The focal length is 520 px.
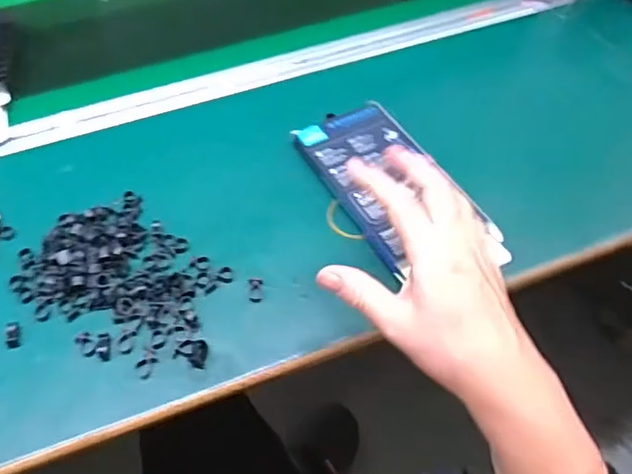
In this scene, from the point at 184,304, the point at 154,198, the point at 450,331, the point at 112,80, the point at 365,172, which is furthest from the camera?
the point at 112,80

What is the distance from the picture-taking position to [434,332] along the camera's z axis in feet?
1.04

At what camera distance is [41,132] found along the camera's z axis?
0.50 m

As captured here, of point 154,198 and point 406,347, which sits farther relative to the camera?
point 154,198

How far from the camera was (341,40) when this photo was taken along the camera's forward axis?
0.61m

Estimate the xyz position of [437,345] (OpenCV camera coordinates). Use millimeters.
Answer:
(65, 58, 319)

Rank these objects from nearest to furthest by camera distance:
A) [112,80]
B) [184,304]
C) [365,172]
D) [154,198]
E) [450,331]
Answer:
[450,331] < [365,172] < [184,304] < [154,198] < [112,80]

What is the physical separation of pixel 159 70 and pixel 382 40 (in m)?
0.26

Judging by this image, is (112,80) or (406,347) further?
(112,80)

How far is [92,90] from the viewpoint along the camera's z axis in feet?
1.77

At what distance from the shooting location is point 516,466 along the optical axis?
32.3 cm

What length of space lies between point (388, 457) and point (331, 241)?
73.4cm

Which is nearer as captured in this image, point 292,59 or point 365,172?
point 365,172

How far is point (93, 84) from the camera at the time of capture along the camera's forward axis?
1.788ft

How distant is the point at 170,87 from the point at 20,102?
0.16m

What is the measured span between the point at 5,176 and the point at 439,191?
0.39 meters

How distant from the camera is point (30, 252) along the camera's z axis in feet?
1.37

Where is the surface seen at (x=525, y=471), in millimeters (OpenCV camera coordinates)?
(107, 121, 320)

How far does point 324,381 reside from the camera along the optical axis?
110.2 centimetres

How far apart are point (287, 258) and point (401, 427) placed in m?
0.72

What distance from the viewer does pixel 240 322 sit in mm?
402

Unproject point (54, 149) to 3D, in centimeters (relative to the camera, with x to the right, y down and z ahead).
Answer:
(-27.0, -8.9, 49.6)

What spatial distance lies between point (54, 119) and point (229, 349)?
319mm
